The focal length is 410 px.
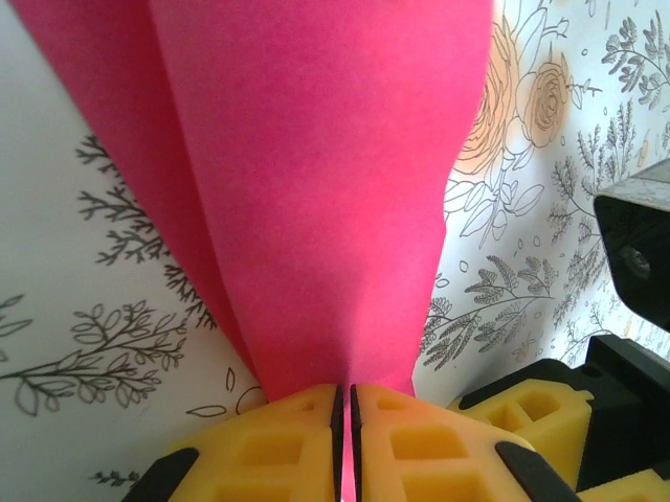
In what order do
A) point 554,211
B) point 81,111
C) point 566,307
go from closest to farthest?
point 81,111
point 554,211
point 566,307

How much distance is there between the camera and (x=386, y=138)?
0.260 ft

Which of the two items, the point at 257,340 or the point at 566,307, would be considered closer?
the point at 257,340

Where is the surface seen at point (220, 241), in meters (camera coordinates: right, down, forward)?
(-0.019, -0.002, 0.067)

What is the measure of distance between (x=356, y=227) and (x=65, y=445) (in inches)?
2.34

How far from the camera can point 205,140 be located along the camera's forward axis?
0.199 feet

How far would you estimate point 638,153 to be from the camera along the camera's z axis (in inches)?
8.05

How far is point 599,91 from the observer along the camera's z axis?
0.508ft

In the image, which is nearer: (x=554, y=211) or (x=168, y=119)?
(x=168, y=119)

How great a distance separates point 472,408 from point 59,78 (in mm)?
136

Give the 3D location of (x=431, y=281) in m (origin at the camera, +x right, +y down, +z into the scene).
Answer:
(0.024, 0.008, 0.104)

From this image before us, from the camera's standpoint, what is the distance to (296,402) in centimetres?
7.9

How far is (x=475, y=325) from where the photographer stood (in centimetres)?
13.6

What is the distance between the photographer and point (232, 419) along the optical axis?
7.2 cm

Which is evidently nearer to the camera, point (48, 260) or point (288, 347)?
point (48, 260)

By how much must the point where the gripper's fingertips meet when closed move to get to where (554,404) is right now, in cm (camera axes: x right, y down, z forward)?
(6.5, 1.3, 3.1)

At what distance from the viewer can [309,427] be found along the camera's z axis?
6.9 cm

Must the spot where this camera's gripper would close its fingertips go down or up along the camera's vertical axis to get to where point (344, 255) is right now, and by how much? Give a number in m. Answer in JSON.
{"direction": "up", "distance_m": 0.034}

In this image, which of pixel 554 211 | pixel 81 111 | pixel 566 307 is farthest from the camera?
pixel 566 307

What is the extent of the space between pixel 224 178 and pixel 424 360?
8.4 centimetres

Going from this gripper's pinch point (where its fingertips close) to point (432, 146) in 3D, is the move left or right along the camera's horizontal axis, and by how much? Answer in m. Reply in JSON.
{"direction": "right", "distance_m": 0.019}

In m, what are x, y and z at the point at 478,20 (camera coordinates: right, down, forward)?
(0.032, -0.053, 0.093)

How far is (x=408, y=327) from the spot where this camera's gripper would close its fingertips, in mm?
23

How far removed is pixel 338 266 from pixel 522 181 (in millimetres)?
84

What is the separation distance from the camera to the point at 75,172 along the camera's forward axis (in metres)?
0.053

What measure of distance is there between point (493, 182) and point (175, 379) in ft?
0.328
